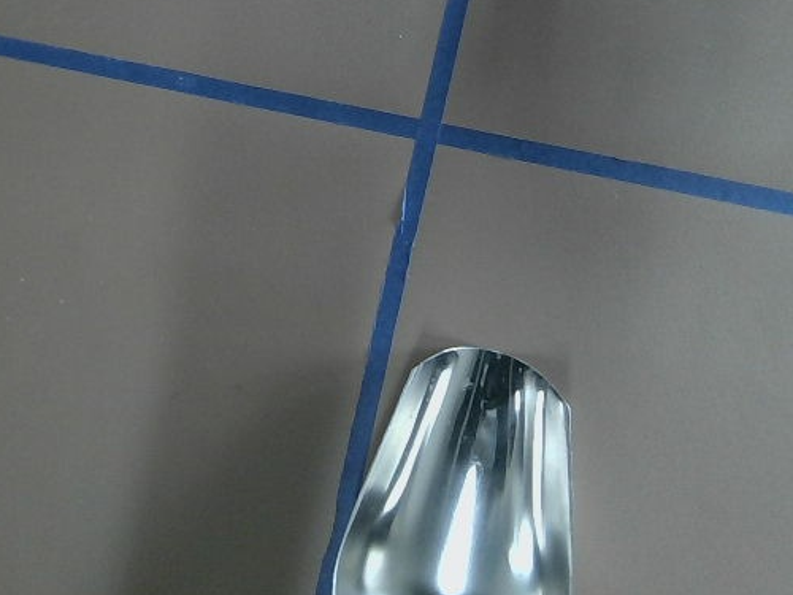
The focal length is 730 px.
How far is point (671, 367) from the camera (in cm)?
33.2
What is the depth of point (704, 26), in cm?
33.3
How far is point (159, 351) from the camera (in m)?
0.356
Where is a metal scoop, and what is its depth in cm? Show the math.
Location: (459, 529)
Opposite edges: (365, 485), (570, 485)
Apparent span = 570 - 365 = 205 px
True span ≈ 8.9 cm
Distance = focal length × true span / apparent span = 730 × 8.9 / 205 = 31.7 cm
